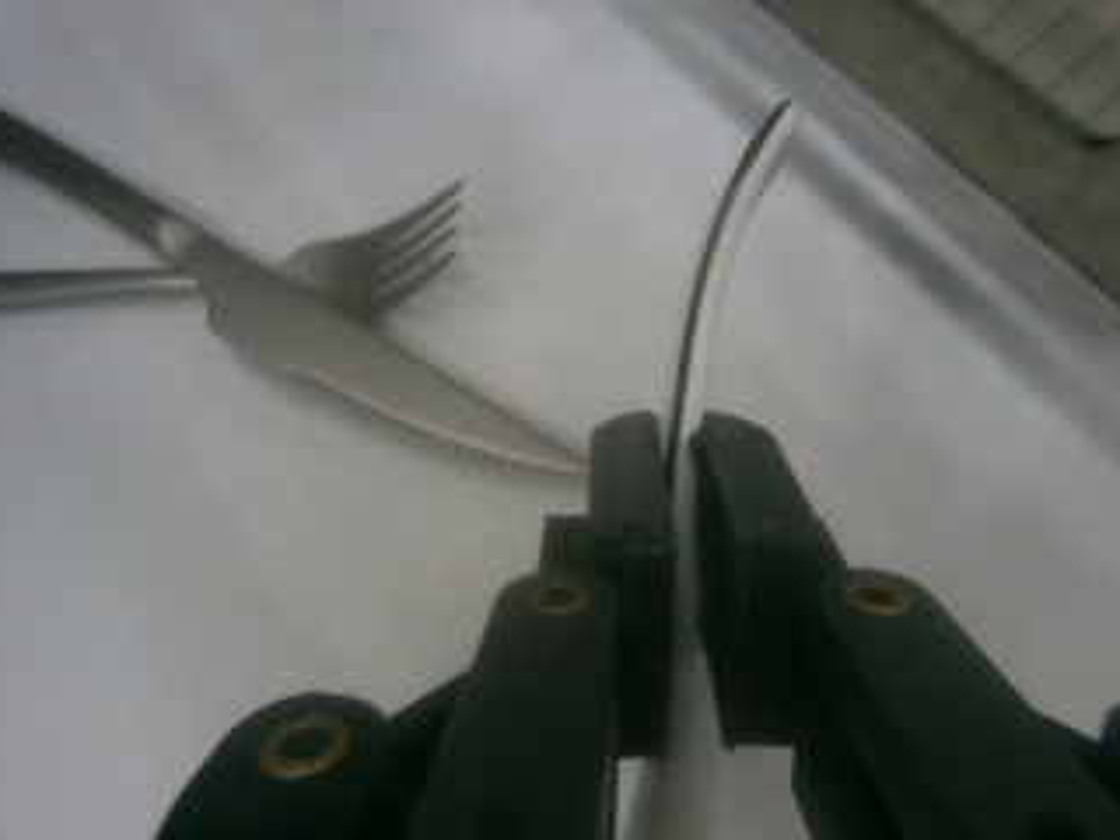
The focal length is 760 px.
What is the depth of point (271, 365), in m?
0.18
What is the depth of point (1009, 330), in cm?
15.2
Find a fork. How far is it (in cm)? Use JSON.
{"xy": [365, 271], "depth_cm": 18.1}
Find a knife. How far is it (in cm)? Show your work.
Pixel: (271, 320)
Edge pixels: (216, 330), (256, 264)
Apparent size = √((256 - 216)² + (330 - 264)²) = 77 px
Actual size ≈ 1.8 cm
Distance from the camera = focal length × actual size / apparent size = 760 × 1.8 / 77 = 17.8 cm
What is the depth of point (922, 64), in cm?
14.6
